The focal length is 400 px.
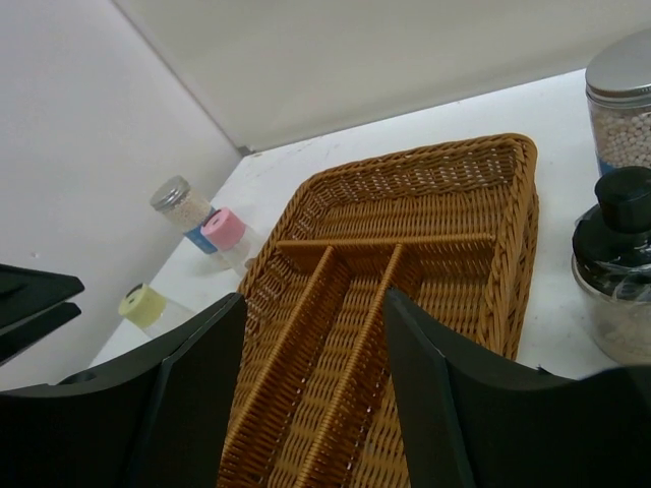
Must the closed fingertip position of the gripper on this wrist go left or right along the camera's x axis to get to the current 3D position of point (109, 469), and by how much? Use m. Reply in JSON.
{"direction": "left", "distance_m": 0.029}

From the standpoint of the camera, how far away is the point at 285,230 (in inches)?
19.35

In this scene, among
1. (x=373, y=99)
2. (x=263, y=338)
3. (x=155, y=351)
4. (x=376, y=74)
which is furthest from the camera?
(x=373, y=99)

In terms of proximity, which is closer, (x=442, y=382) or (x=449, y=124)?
(x=442, y=382)

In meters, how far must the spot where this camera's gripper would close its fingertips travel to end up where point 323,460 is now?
0.178

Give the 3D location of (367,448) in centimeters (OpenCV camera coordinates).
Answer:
(3.1, 15.5, 30.5)

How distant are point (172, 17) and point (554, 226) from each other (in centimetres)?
72.9

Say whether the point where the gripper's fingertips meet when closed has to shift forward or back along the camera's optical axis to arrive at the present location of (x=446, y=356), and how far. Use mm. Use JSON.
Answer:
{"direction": "back", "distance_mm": 66}

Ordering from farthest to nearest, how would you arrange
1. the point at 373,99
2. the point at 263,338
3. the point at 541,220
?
the point at 373,99, the point at 263,338, the point at 541,220

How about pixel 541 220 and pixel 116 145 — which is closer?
pixel 541 220

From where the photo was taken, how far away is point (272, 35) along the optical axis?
66.0cm

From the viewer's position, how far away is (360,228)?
19.12 inches

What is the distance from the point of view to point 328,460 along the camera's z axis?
279mm

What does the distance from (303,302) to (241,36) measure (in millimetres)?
536

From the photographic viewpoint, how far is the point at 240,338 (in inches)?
5.48

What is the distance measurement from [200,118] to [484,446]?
0.962m

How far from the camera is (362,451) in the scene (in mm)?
305

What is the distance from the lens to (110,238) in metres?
0.759

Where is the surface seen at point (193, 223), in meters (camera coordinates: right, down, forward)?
(-0.188, -0.034, 0.561)

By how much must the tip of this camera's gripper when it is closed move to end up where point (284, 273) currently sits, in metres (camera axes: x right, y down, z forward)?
(-0.047, 0.013, 0.335)

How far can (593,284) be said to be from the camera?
211mm

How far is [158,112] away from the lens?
2.725 feet

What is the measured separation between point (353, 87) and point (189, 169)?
1.370ft

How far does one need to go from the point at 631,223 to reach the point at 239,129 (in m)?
0.845

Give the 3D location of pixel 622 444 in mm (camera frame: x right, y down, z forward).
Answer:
(25, 17, 34)

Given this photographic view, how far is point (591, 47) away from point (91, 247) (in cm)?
83.7

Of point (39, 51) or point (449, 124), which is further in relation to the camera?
point (39, 51)
